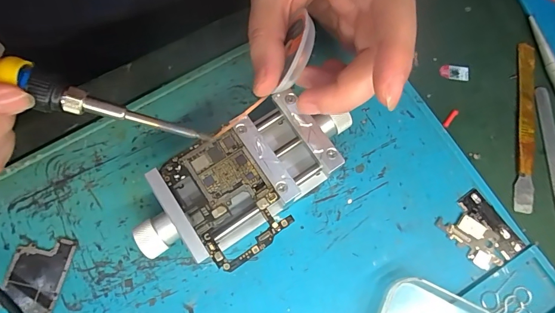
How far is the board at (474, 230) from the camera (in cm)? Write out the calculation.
Edge pixels: (457, 201), (510, 260)
Actual size parallel to the image plane ~ 4.8 cm
Size in pixels = sqrt((510 - 457)**2 + (260 - 201)**2) = 79 px
Focal length ~ 350 px
Distance = focal length * actual size / size in pixels = 350 * 4.8 / 79 = 21.3 cm
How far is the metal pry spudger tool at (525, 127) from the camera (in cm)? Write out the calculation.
Edge pixels: (526, 43), (523, 213)
Actual size parallel to the image plane ~ 11.4 cm
Size in pixels = sqrt((526 - 523)**2 + (213 - 43)**2) = 170 px
Distance = focal length * actual size / size in pixels = 350 * 11.4 / 170 = 23.5 cm
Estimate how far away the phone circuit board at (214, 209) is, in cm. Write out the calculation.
Edge pixels: (196, 144), (261, 251)
Actual size parallel to the image plane ~ 6.8 cm
Size in pixels = sqrt((261 - 196)**2 + (251 - 144)**2) = 125 px
Distance = focal length * actual size / size in pixels = 350 * 6.8 / 125 = 19.0 cm
